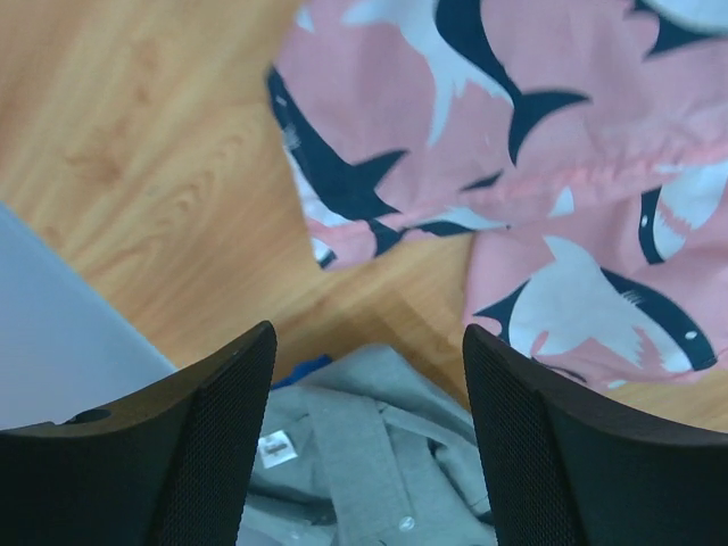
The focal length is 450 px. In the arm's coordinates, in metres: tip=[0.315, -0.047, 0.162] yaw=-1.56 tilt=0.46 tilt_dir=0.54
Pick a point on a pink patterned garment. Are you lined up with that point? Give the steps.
Pink patterned garment: pixel (557, 127)
Spot straight below the gripper: (420, 223)
Gap right in the picture ≈ 0.064 m
Gap up in the picture ≈ 0.053 m
Picture right, in the arm's axes = (cos(yaw), sin(yaw)) = (cos(-1.56), sin(-1.56)) = (0.011, -1.000)
Picture up, in the arm's axes = (-sin(yaw), cos(yaw)) = (1.000, 0.011)
Move = gap right · picture right + gap up · picture up = 0.064 · (0.011, -1.000) + 0.053 · (1.000, 0.011) = (0.054, -0.063) m
New position = tip + move = (0.315, -0.047) + (0.054, -0.063) = (0.369, -0.110) m
Distance to move = √(0.054² + (-0.063)²) = 0.083 m
Lined up (within 0.02 m)? 0.083 ≥ 0.02, so no
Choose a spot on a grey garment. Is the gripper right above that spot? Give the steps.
Grey garment: pixel (385, 471)
Spot straight below the gripper: (420, 223)
Gap right in the picture ≈ -0.010 m
Gap up in the picture ≈ -0.164 m
Picture right, in the arm's axes = (cos(yaw), sin(yaw)) = (cos(-1.56), sin(-1.56)) = (0.011, -1.000)
Picture up, in the arm's axes = (-sin(yaw), cos(yaw)) = (1.000, 0.011)
Move = gap right · picture right + gap up · picture up = -0.010 · (0.011, -1.000) + (-0.164) · (1.000, 0.011) = (-0.164, 0.008) m
New position = tip + move = (0.315, -0.047) + (-0.164, 0.008) = (0.151, -0.039) m
Distance to move = √((-0.164)² + 0.008²) = 0.164 m
Lined up (within 0.02 m)? 0.164 ≥ 0.02, so no
